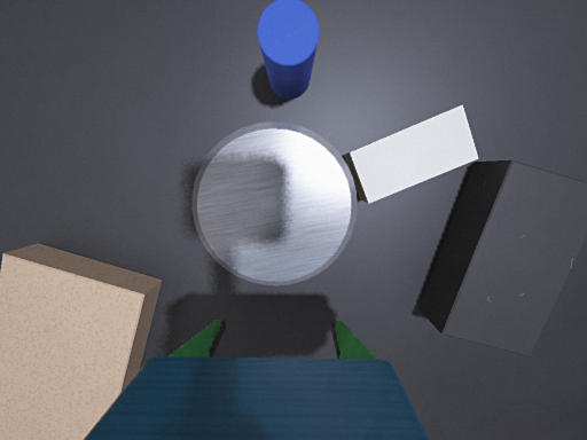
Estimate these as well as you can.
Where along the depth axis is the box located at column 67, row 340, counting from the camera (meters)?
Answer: The camera is separated from the box located at column 67, row 340 by 0.164 meters.
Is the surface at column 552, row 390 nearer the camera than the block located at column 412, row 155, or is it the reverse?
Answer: Of the block located at column 412, row 155 and the surface at column 552, row 390, the one nearer the lens is the block located at column 412, row 155.
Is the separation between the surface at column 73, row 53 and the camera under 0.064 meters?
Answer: No.
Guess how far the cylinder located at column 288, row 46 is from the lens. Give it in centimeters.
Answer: Looking through the camera, the cylinder located at column 288, row 46 is about 11.0 centimeters away.
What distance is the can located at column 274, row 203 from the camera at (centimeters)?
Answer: The camera is separated from the can located at column 274, row 203 by 13.9 centimeters.
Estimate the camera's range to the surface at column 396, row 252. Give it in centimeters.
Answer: In this image, the depth of the surface at column 396, row 252 is roughly 18.0 centimeters.
